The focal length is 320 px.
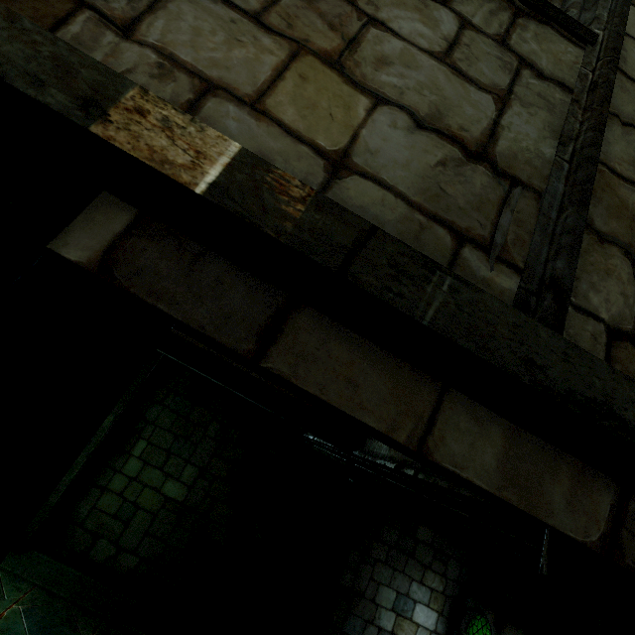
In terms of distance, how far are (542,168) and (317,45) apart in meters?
0.97

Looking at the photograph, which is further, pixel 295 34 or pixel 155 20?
pixel 295 34

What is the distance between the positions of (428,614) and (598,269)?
28.7 ft

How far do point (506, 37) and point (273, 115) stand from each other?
124 centimetres

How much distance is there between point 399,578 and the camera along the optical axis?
687cm

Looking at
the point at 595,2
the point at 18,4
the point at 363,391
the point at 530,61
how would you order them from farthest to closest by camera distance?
the point at 595,2, the point at 530,61, the point at 18,4, the point at 363,391

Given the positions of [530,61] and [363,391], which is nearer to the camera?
[363,391]

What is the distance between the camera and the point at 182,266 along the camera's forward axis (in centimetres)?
81

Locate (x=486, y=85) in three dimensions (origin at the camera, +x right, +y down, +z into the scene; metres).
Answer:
(0.70, -0.96, 1.32)

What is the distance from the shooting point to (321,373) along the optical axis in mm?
815

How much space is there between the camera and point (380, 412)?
2.69 ft

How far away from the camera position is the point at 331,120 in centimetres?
106

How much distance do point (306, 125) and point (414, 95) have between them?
0.47 metres

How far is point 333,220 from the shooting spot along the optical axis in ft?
2.68

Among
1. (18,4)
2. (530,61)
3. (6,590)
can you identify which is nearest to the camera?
(18,4)

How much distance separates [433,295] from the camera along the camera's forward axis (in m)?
0.82

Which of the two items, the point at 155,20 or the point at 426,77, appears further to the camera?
the point at 426,77

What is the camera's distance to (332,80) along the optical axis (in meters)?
1.12

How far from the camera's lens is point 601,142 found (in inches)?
50.1

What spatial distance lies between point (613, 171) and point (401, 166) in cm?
100

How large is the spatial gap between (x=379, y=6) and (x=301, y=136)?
0.80 meters

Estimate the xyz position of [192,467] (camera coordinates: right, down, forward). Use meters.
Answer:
(-2.59, 3.13, 6.61)

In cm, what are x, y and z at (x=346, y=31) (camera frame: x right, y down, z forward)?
(11, -108, 120)
